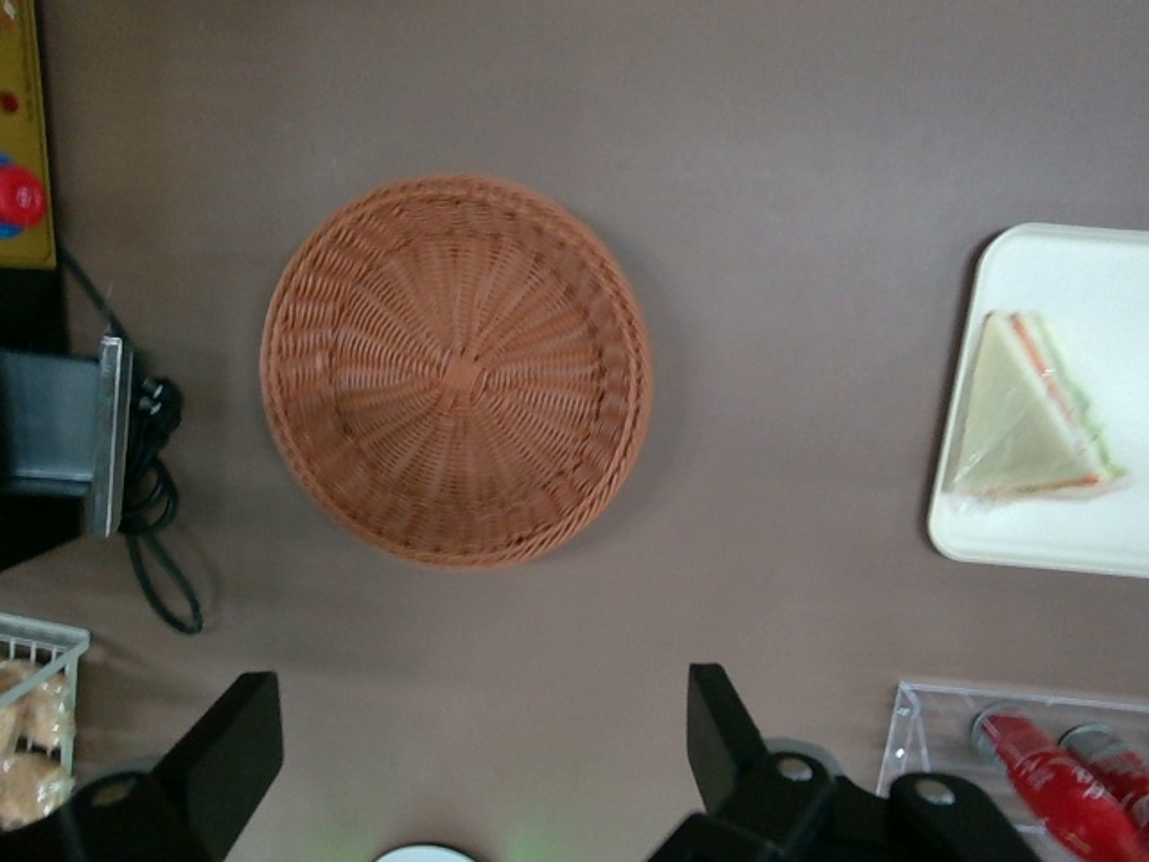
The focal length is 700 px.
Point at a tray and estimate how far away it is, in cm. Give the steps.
Pixel: (1078, 272)
Endpoints: (1036, 566), (1062, 225)
Size in the image = √((1062 - 1036)² + (566 - 225)²) = 342 px
True size ≈ 27.3 cm
Depth = focal length · true size / size in the image = 700 · 27.3 / 342 = 55.9 cm
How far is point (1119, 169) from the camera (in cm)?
51.5
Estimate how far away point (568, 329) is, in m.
0.544
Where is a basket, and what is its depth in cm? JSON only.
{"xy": [456, 370], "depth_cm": 55.8}
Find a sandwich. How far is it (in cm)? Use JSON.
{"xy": [1022, 415], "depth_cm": 55.3}
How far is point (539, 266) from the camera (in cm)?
53.2
